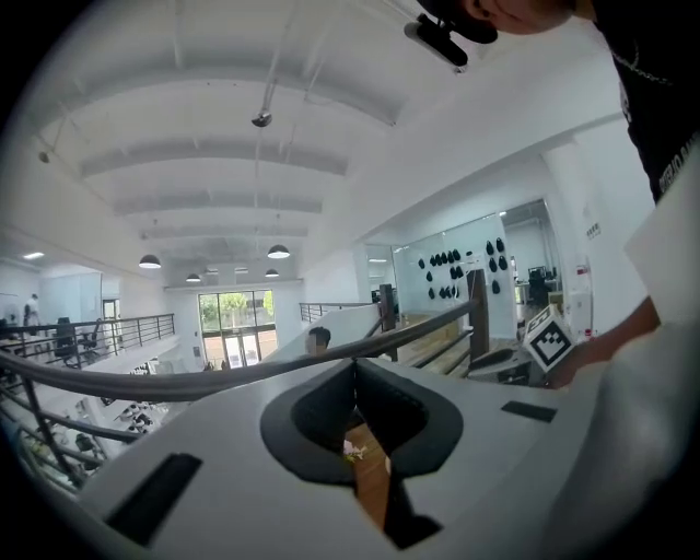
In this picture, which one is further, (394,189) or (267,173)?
(267,173)

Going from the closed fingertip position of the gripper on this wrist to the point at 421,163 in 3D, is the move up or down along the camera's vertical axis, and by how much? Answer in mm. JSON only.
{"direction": "up", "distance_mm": 1402}

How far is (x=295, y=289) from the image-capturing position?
6663mm

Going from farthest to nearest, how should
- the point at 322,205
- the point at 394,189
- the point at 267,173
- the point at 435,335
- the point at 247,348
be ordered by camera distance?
the point at 247,348 > the point at 322,205 > the point at 435,335 > the point at 267,173 > the point at 394,189

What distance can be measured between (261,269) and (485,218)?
6885 mm

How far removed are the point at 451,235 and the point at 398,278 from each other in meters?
1.62

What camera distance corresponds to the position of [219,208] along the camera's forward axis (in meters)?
2.95

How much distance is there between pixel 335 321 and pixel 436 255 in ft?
9.31

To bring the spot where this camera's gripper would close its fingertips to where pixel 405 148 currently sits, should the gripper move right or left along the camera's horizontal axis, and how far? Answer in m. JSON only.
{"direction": "right", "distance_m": 0.691}

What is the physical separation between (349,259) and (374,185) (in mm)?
1649

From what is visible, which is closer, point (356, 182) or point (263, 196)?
point (356, 182)

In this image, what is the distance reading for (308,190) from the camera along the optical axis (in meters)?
3.54

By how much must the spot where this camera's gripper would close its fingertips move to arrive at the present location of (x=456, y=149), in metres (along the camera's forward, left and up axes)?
(1.112, -1.038, 1.351)

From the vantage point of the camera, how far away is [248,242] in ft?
16.37

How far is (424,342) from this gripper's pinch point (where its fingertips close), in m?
3.64

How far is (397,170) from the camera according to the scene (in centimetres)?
192.5

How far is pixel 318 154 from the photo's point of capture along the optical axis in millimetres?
2559

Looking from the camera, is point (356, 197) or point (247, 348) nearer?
point (356, 197)

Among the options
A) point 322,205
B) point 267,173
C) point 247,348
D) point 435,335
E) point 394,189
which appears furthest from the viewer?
point 247,348

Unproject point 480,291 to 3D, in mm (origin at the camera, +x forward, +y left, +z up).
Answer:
(1261, -1160, -109)

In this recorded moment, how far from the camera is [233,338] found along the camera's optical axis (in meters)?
5.85

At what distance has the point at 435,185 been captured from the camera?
1.50 metres

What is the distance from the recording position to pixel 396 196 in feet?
6.58

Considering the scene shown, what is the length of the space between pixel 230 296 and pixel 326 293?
4252 millimetres

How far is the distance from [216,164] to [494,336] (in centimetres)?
600.8

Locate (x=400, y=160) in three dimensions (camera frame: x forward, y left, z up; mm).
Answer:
(1856, -652, 1577)

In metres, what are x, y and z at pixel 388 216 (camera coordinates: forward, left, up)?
(2.167, -0.516, 0.877)
